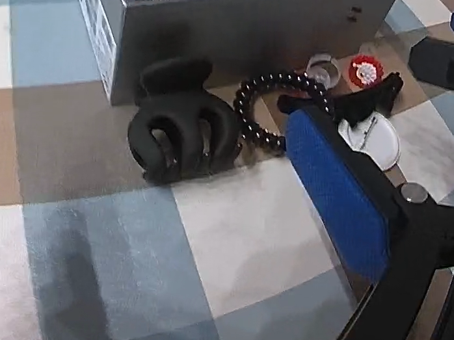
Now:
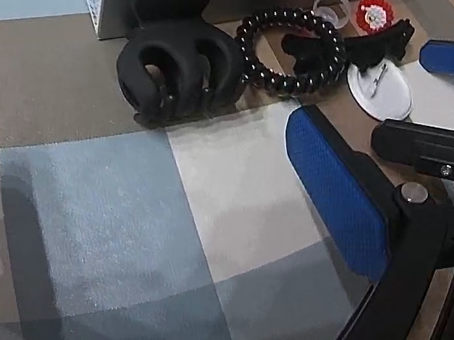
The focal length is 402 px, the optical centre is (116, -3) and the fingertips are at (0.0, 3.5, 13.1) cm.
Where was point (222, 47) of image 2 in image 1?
[221, 115]
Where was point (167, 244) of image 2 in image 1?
[172, 284]
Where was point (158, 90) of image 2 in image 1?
[163, 154]
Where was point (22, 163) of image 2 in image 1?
[43, 217]
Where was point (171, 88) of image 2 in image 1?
[175, 152]
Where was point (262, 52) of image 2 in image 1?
[259, 113]
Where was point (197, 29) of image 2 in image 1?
[199, 99]
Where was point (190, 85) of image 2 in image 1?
[192, 151]
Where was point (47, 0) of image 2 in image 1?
[62, 67]
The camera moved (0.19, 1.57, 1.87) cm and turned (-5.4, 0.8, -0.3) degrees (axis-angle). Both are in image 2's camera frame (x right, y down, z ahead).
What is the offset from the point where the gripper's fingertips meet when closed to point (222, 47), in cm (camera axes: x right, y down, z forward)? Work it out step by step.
In image 1: (221, 115)
Lens distortion: too large to triangulate
Estimated depth ≈ 14.4 cm
Right of the camera = (x - centre x) · depth / focal length = (222 - 116) · 14.4 / 402 = 3.8 cm
Down from the camera = (y - centre y) · depth / focal length = (47 - (-3)) · 14.4 / 402 = 1.8 cm
From the fingertips = (right, down, depth) - fingertips = (3.8, 1.8, 14.4) - (0.0, 3.5, 13.1) = (3.8, -1.7, 1.3) cm
Is that point where the fingertips would close? no
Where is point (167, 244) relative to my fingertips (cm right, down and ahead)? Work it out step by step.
In image 1: (172, 284)
Lens distortion: too large to triangulate
Estimated depth ≈ 11.5 cm
Right of the camera ≈ 1.7 cm
Down from the camera ≈ 8.2 cm
From the fingertips = (right, down, depth) - fingertips = (1.7, 8.2, 11.5) - (0.0, 3.5, 13.1) = (1.7, 4.7, -1.6) cm
Is that point where the fingertips would close? no
